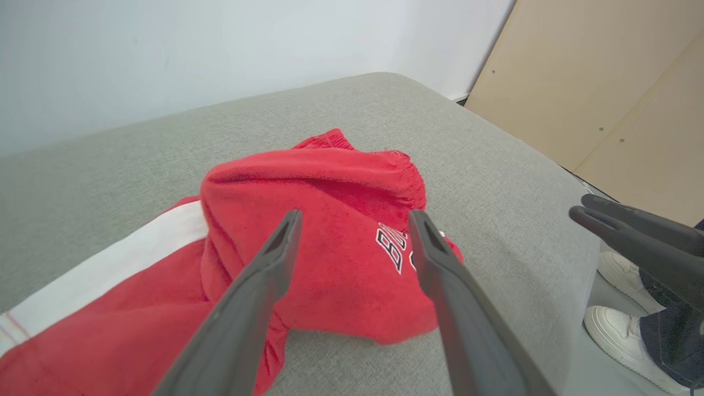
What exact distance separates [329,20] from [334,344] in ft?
1.921

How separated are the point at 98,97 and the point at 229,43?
0.207 metres

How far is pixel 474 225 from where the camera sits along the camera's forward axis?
281 mm

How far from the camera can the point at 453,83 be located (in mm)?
1130

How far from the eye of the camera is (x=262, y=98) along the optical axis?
1.255 ft

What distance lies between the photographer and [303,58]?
55.9cm

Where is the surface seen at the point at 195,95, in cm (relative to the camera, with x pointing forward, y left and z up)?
(45.2, 26.4, 16.3)

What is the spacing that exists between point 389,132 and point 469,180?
0.121m

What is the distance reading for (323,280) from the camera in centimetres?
13.5

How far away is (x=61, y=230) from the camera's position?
177 mm

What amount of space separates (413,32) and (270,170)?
0.779m

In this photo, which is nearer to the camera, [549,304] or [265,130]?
[549,304]

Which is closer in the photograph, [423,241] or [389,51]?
[423,241]

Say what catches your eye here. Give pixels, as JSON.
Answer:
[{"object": "light wooden panel", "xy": [605, 99]}]

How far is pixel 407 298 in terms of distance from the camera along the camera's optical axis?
0.153m

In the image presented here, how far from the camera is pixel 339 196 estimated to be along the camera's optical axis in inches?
6.35

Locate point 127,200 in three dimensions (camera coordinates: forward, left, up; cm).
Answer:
(20.6, 17.5, -0.8)
